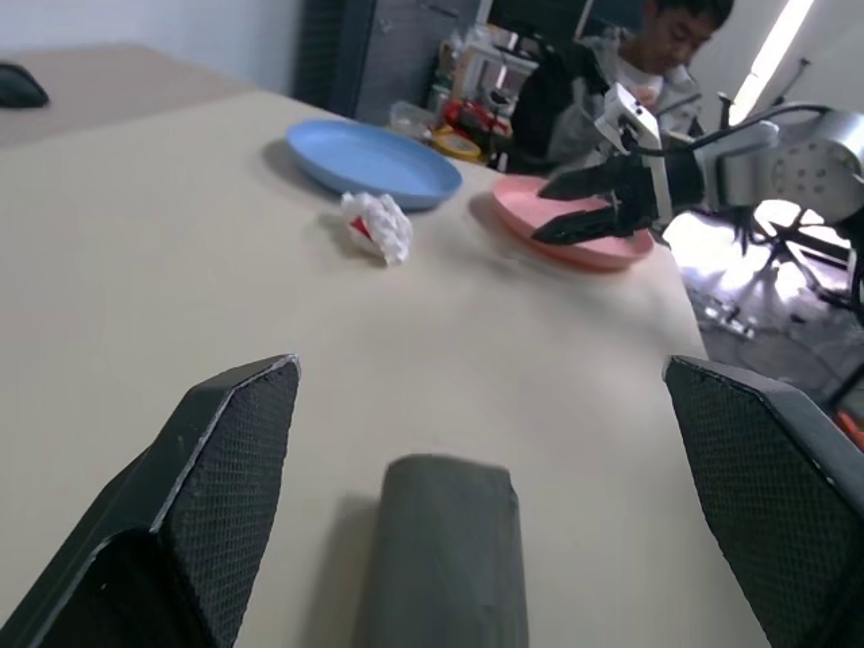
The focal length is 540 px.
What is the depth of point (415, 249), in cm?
45.6
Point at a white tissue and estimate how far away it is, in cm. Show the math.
Pixel: (367, 212)
Edges: (348, 229), (412, 229)
Size in the image = 412 - 348 = 64 px
Physical size ≈ 5.0 cm
Depth = focal length · physical size / size in the image = 540 · 5.0 / 64 = 42.2 cm
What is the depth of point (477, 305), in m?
0.406
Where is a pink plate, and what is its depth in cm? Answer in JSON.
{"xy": [628, 253], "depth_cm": 57.0}
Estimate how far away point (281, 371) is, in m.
0.094
